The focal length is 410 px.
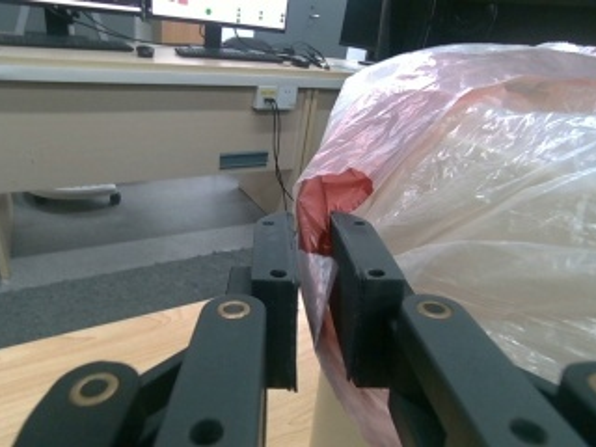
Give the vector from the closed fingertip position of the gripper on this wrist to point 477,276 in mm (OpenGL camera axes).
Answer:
(55, -9, -18)

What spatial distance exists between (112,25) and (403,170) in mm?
2134

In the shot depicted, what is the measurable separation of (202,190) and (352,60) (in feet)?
3.488

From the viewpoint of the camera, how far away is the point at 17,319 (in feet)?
3.825

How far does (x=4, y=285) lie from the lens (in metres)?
1.282

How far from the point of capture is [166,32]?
5.959ft

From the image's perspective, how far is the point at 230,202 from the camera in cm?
208.9

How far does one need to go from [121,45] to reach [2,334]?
1.034 meters

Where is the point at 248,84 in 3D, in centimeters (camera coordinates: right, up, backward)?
(-18.0, 50.0, -144.7)

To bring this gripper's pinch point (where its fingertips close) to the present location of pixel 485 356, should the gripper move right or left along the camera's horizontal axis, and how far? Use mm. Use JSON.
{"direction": "right", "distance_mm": 25}

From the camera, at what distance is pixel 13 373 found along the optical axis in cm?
35.6

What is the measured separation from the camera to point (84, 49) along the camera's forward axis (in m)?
1.317

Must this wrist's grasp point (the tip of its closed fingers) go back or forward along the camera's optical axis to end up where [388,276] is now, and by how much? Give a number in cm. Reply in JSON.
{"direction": "back", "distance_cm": 3.6}

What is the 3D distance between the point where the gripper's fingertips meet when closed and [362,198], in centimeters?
3.4

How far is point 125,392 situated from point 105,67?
4.432 feet

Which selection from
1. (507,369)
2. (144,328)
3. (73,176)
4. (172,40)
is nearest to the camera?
(507,369)

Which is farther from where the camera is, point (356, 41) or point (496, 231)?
point (356, 41)

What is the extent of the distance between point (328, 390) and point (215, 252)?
1503mm

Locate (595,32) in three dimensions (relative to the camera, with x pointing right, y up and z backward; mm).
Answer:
(749, 484, -1075)

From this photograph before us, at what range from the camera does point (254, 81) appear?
4.745 feet

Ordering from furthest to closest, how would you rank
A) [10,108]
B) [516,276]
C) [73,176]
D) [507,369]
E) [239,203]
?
[239,203] → [73,176] → [10,108] → [516,276] → [507,369]

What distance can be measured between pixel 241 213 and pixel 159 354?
160.9 centimetres

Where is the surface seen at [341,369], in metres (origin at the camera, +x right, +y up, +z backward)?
(0.010, -0.033, -0.093)

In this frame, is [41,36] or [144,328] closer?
[144,328]

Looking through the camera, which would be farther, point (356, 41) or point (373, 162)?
point (356, 41)

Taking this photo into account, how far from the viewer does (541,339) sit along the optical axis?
0.398 feet

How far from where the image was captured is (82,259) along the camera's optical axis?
147.5 centimetres
